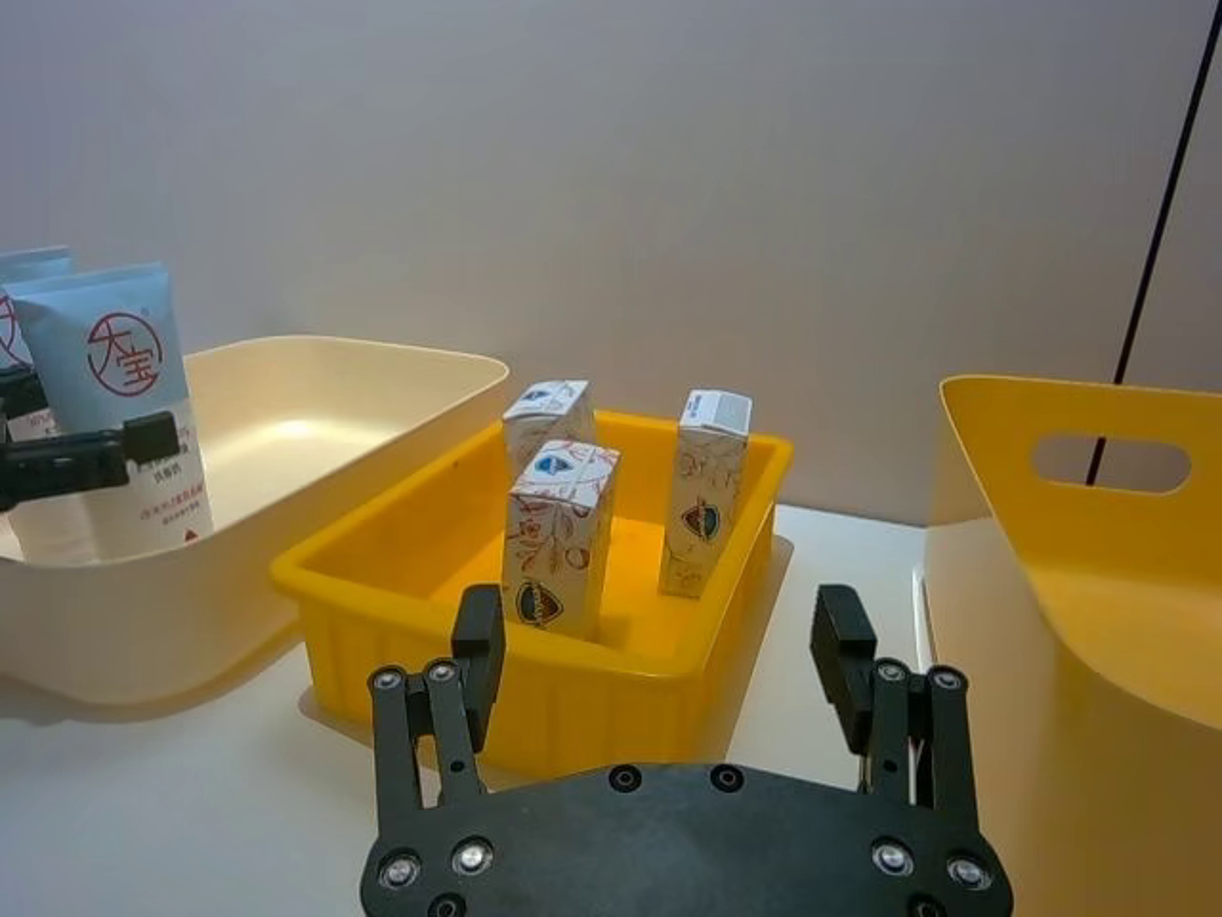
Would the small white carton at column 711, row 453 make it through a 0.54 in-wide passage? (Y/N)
N.
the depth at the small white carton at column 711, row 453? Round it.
Around 37 cm.
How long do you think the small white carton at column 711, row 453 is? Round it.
Around 11 cm.
